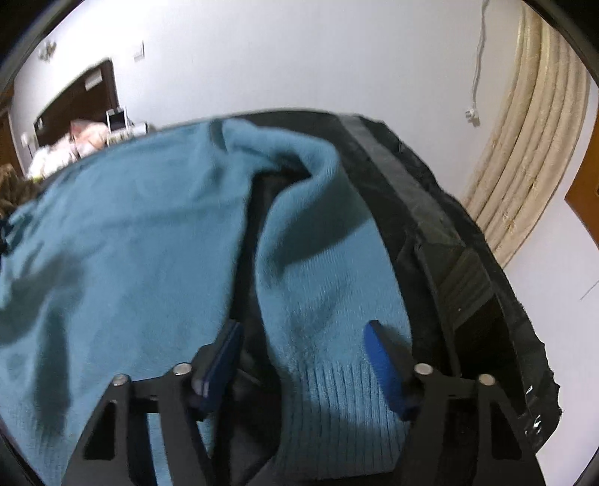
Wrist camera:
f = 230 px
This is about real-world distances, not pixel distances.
est. distance pixel (445, 130) to pixel (462, 97): 6.7 in
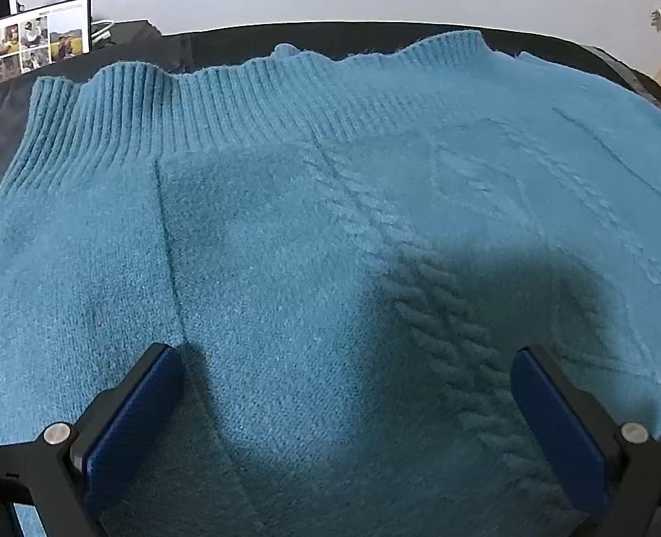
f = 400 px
est. distance pixel (177, 420) to pixel (31, 348): 2.3 in
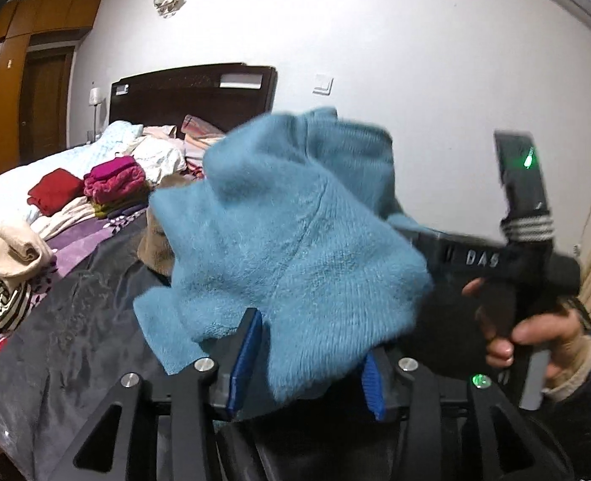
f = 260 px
est. distance pixel (137, 192) to pixel (314, 89): 35.0 in
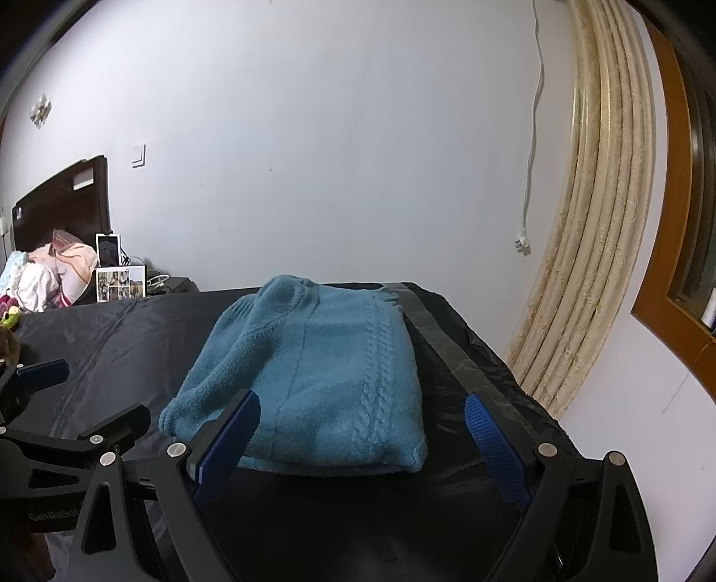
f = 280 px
est. distance pixel (413, 527) to pixel (420, 83): 41.2 in
